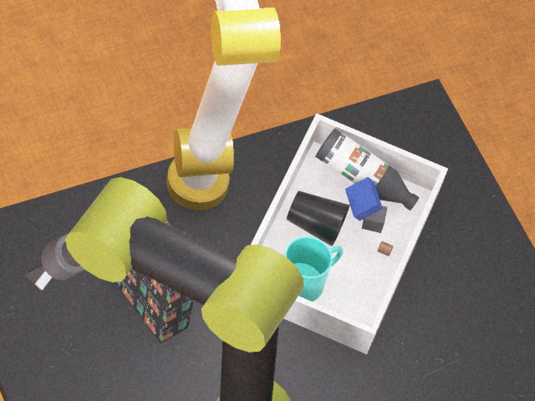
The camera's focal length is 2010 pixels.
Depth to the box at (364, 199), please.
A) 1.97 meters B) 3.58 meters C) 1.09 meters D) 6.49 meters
B
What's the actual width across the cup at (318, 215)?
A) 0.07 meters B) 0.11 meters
A
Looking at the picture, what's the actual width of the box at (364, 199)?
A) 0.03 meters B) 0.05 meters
B
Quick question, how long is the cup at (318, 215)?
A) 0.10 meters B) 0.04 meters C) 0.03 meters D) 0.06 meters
A
